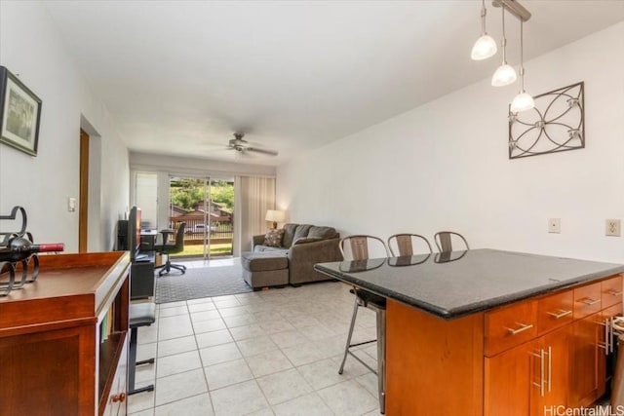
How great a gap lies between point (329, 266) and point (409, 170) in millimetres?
2389

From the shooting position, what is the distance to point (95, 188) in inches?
130

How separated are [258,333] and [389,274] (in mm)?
1783

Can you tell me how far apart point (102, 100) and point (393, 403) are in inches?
162

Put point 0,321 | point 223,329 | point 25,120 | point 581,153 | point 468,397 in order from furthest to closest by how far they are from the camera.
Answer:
point 223,329
point 581,153
point 25,120
point 468,397
point 0,321

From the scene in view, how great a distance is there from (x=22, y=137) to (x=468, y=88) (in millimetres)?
3569

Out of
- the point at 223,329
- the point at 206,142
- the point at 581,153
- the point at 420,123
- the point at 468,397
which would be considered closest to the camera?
the point at 468,397

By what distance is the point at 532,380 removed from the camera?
1275 mm

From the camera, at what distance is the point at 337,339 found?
2643mm

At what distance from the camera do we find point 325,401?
1.82 metres

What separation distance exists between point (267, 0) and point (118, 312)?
6.41ft

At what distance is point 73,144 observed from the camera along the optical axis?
236 centimetres

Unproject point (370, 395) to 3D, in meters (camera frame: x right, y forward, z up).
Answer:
(0.39, 1.89, -1.25)

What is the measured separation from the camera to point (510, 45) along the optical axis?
2.26m

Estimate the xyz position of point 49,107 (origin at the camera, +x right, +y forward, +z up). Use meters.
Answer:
(-1.74, 1.89, 0.67)

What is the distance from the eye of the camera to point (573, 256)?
2.20 m

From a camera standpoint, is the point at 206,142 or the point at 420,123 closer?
the point at 420,123

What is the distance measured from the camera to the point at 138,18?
6.31ft

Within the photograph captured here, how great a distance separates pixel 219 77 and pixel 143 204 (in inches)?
192

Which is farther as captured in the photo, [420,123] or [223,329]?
[420,123]

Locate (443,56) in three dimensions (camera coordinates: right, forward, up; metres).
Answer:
(1.09, 2.37, 1.27)

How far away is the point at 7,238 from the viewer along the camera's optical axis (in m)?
0.83

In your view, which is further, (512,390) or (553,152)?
(553,152)
